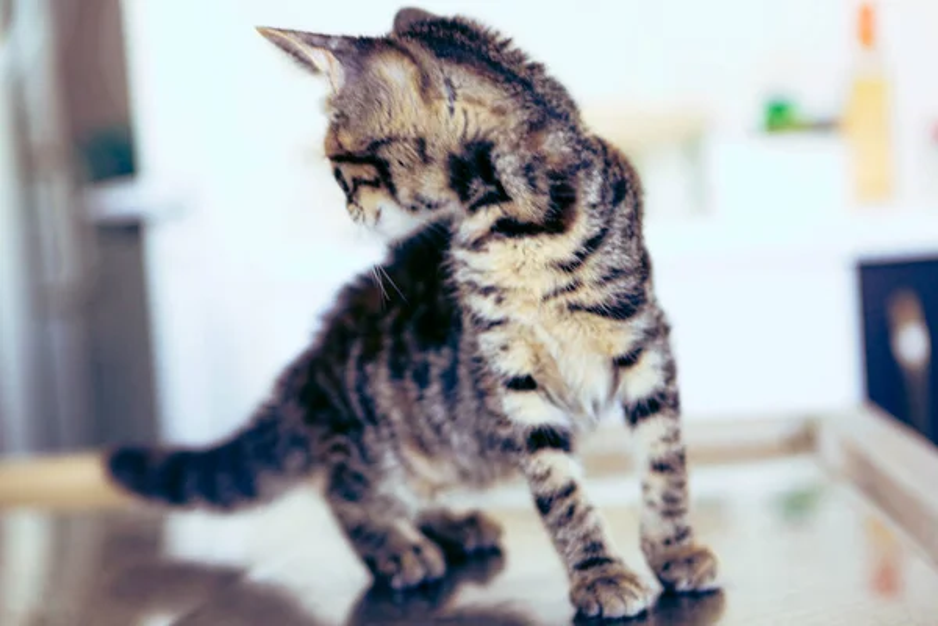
Give me the depth of the kitten at (466, 324). Maybe 60.8 centimeters.
Compute the norm of the vector from point (582, 172) to the kitten at (466, 324). About 8.2 centimeters apart.
I want to know how far point (399, 190) is from the camera. It's roughly 57.6 centimeters from the lens.
What's the distance from my viewpoint to point (341, 125)? That's 57.8 centimeters.
What's the distance from my viewpoint to point (582, 172)? Looks like 57.1 centimeters.
the depth at point (410, 248)? Roughly 60.4 centimeters.
Distance, point (410, 248) to point (341, 125)? 5.9 centimeters or so.
